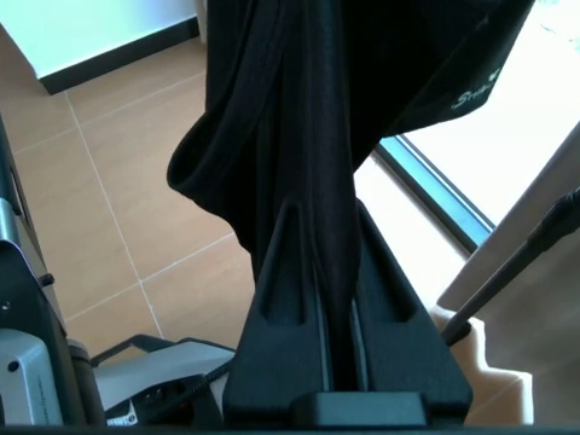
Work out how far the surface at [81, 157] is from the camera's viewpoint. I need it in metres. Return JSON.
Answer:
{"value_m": 1.459}
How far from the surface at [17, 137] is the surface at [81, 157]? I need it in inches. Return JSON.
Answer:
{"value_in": 12.5}
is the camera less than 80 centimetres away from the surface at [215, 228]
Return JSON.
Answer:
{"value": false}
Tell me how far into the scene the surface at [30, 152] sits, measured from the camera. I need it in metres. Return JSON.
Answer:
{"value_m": 1.476}
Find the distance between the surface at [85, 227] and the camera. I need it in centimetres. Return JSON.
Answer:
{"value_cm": 129.3}
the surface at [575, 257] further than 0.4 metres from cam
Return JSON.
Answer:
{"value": true}
